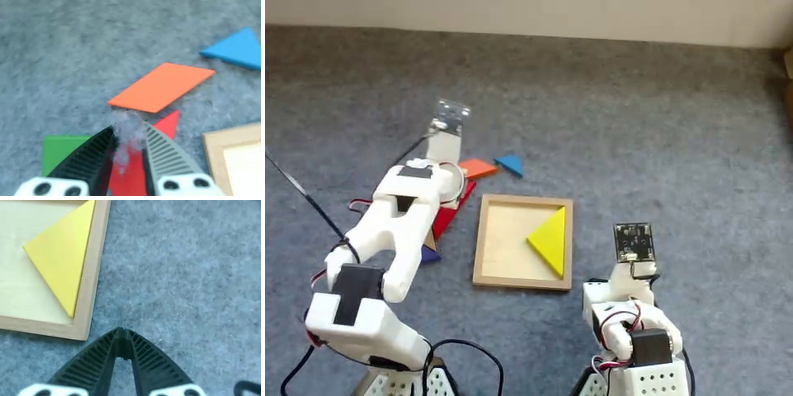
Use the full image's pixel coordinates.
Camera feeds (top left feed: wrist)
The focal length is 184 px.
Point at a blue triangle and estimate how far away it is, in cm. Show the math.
Position in the image: (238, 49)
Opposite edges: (229, 63), (238, 32)
Span in the image = √((238 − 229)² + (63 − 32)²) = 32 px
Actual span ≈ 2.0 cm
Distance from the camera = focal length × actual span ÷ span in the image = 184 × 2.0 ÷ 32 = 11.5 cm
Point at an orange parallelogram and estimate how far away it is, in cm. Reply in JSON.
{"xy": [163, 86], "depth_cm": 12.2}
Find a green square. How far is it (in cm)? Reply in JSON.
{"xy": [61, 153], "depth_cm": 12.8}
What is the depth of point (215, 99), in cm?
12.8
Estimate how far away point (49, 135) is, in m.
0.13
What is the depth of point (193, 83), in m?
0.12
